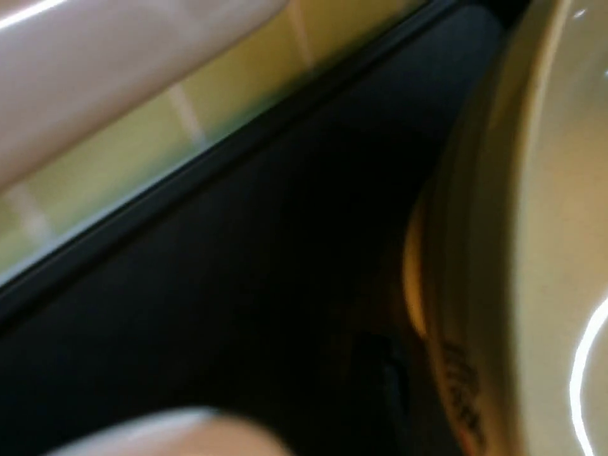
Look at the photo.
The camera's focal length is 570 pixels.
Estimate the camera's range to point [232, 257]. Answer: About 16 cm.
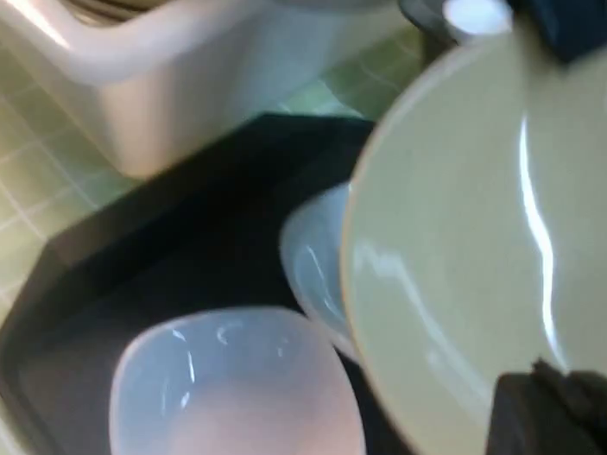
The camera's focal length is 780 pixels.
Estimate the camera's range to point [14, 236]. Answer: About 49 cm.
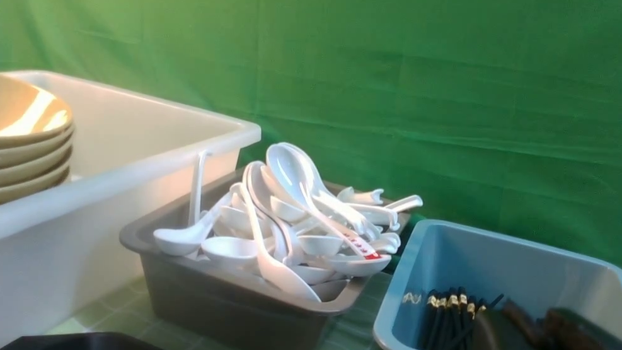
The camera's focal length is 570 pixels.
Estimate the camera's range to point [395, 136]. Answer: About 70 cm.
